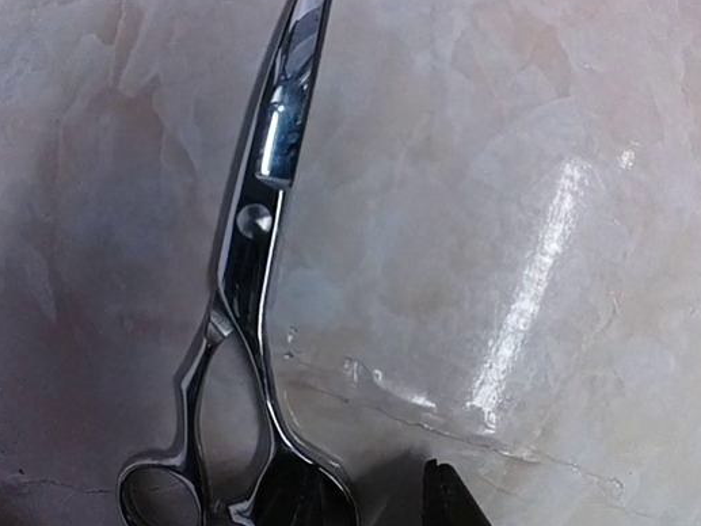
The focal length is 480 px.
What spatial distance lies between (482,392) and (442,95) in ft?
0.217

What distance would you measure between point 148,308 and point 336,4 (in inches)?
3.19

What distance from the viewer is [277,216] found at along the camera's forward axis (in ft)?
0.327

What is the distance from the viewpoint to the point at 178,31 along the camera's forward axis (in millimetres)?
100

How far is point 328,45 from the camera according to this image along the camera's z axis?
3.94 inches

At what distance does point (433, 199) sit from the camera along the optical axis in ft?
0.329

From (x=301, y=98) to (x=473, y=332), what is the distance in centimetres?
6.3

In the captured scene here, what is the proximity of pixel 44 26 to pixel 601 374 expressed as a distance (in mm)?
167

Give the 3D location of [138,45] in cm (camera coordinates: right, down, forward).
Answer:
(-5.1, -5.2, 9.9)

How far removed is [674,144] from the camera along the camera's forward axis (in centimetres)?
10.1

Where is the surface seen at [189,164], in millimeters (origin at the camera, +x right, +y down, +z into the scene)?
(-35, -21, 99)

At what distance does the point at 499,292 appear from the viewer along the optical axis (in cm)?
10.0

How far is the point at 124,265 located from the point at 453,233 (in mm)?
73

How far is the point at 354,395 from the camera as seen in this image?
0.326ft

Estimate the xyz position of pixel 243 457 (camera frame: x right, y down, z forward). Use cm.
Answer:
(-2.4, 4.3, 9.9)

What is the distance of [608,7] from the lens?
0.101 m

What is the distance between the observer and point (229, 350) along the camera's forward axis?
9.9 cm

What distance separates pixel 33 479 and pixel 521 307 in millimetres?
130
